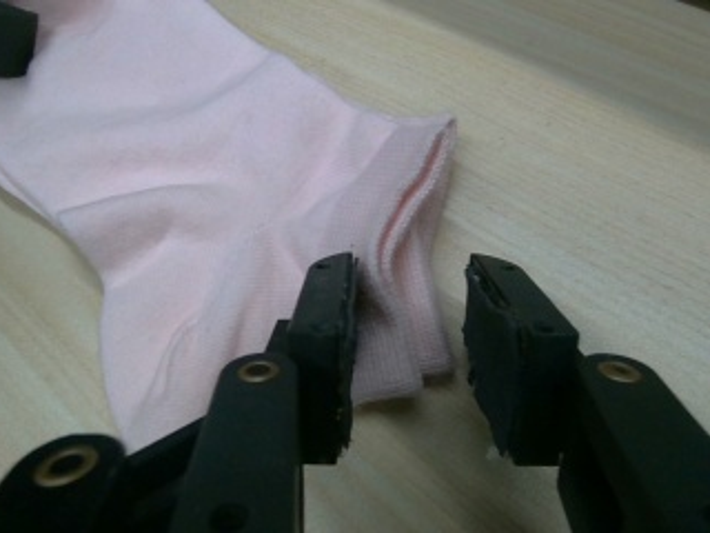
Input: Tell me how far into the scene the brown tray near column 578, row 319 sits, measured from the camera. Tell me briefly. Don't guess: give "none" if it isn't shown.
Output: none
Input: Where in the image do you see the ribbed cuff, and how far from the camera (in meters)? Don't guess: give "none" if it isn't shown.
Output: column 407, row 287, 0.097 metres
